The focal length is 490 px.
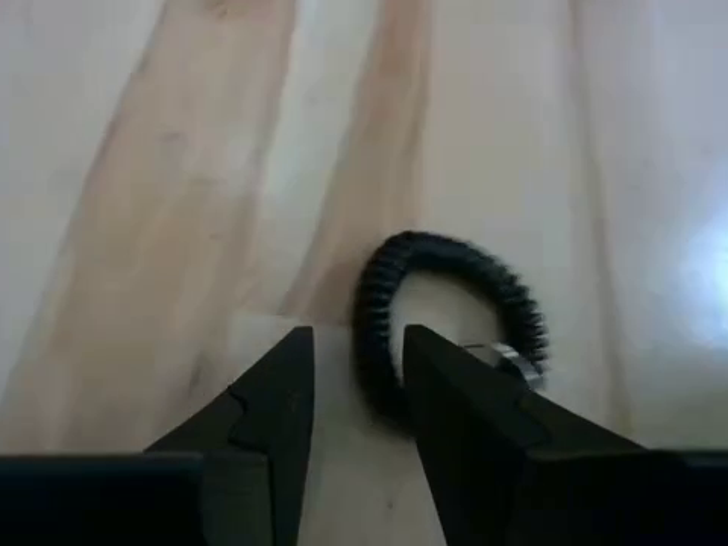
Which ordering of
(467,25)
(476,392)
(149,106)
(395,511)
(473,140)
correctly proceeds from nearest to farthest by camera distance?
1. (476,392)
2. (395,511)
3. (149,106)
4. (473,140)
5. (467,25)

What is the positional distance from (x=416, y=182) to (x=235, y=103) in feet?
0.187

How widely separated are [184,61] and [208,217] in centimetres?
5.3

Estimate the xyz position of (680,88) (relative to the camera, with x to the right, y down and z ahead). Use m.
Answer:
(0.114, -0.067, 0.187)

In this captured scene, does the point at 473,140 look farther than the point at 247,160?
Yes

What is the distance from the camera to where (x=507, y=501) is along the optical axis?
6.2 cm

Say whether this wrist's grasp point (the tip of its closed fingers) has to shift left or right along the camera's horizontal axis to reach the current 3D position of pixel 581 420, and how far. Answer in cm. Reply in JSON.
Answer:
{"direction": "right", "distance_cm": 2.8}

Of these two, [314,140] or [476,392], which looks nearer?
[476,392]

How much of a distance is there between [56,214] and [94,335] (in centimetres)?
3.3

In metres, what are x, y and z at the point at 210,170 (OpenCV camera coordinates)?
(-0.042, -0.028, 0.130)

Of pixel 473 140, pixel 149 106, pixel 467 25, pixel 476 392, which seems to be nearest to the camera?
pixel 476 392

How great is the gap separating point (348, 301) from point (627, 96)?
129 mm

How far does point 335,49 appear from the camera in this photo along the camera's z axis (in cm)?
15.8

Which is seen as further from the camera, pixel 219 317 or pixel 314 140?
pixel 314 140

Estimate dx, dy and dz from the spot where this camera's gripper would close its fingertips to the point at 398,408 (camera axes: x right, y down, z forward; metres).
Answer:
(0.006, 0.012, 0.003)

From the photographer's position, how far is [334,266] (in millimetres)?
128

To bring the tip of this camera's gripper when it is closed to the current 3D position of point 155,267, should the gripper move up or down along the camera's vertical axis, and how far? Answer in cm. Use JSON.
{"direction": "up", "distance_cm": 2.0}

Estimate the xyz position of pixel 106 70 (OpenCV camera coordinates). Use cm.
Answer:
(-7.4, -5.8, 13.5)

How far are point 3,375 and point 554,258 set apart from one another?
0.141 meters

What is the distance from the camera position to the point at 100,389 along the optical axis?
4.06 inches

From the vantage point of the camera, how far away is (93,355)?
0.105 metres

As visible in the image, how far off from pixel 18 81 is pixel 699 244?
205mm

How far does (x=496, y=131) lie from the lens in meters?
0.159

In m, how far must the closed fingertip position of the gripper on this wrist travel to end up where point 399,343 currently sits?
0.015

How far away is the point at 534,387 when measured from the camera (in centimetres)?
12.2

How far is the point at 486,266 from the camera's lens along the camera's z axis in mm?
132

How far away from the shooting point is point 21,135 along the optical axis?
0.398ft
